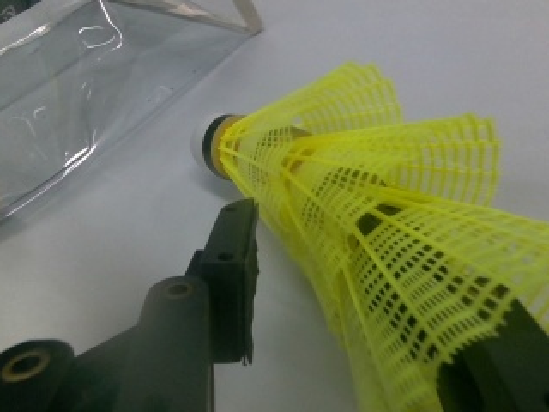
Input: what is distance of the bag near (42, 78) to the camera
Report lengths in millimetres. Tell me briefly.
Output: Along the camera's viewing axis, the bag near (42, 78) is 259 millimetres out.
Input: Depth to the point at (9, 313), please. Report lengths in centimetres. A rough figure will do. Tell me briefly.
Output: From the lens, the point at (9, 313) is about 14 centimetres away.
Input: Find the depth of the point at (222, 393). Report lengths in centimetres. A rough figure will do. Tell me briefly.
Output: The camera is separated from the point at (222, 393) by 11 centimetres.
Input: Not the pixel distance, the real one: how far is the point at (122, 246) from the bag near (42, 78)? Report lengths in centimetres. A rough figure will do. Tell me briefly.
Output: The point at (122, 246) and the bag near (42, 78) sit about 18 centimetres from each other.
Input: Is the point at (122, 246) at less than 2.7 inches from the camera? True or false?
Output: false
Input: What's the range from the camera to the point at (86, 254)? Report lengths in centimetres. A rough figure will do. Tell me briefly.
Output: Along the camera's viewing axis, the point at (86, 254) is 15 centimetres out.
